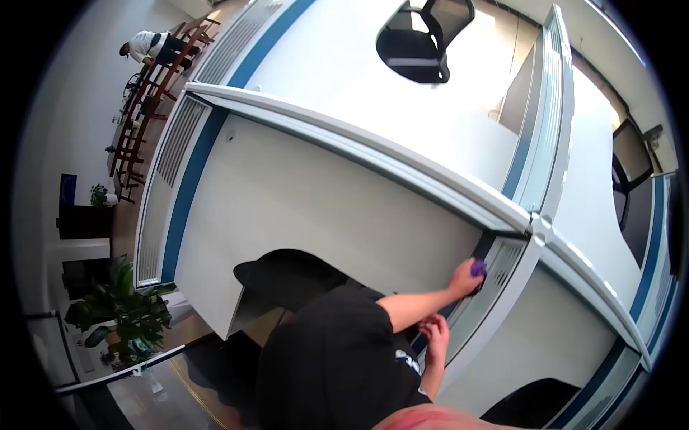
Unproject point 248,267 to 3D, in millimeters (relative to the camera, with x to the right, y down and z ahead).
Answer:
(-501, 221, 998)

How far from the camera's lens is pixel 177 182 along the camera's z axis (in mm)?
1001

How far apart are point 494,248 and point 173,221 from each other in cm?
162.7

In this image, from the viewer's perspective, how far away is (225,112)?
42.34 inches

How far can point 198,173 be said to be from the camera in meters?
1.084

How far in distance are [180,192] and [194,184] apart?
4.18 inches

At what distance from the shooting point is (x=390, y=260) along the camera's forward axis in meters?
0.819

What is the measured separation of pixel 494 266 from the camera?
556 mm

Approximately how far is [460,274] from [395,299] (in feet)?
0.813

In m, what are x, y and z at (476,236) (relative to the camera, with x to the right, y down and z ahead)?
(0.468, 0.051, 0.718)

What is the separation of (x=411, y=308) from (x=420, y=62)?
114.6 centimetres

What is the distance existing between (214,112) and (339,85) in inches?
32.38

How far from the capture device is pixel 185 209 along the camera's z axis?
1.099m

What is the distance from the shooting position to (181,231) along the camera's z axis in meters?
1.124

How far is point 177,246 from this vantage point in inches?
44.37

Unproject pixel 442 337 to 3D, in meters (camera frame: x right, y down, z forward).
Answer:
(0.224, 0.277, 0.446)

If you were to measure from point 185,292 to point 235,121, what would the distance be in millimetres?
1332

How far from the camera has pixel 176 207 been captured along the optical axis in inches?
40.79
